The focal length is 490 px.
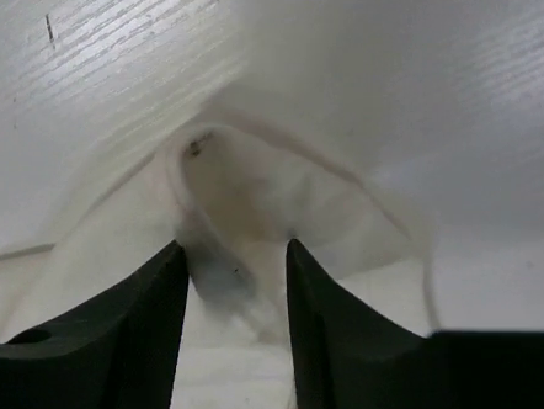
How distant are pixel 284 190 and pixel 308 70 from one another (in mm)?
37

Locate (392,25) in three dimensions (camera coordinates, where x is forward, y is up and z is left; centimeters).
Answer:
(12.6, 4.7, -3.1)

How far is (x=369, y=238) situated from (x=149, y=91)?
8.5 cm

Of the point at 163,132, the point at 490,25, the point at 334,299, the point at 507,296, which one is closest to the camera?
the point at 334,299

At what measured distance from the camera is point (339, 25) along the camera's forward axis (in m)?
0.127

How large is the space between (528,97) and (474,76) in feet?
0.055

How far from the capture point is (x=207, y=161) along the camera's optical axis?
14.5 centimetres

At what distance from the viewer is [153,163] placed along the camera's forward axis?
0.154 meters

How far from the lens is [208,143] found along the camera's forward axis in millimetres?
144

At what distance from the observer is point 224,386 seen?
204 millimetres

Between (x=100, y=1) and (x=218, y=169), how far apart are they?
0.187 feet

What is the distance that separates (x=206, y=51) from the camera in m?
0.134

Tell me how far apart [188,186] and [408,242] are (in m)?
0.076

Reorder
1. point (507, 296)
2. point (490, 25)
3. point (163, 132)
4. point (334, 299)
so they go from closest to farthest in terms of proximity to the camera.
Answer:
1. point (334, 299)
2. point (490, 25)
3. point (163, 132)
4. point (507, 296)

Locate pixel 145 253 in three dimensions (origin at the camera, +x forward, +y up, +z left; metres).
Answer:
(0.165, -0.017, 0.043)

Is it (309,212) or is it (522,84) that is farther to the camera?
(309,212)

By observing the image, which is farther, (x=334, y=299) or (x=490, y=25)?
(x=490, y=25)

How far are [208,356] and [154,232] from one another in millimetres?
62

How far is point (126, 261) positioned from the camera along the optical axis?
168 millimetres

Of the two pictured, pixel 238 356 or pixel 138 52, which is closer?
pixel 138 52

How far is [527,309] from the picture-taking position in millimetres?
179

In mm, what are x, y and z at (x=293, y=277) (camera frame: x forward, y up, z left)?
(120, -18, -5)

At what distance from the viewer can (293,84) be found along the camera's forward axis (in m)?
0.137
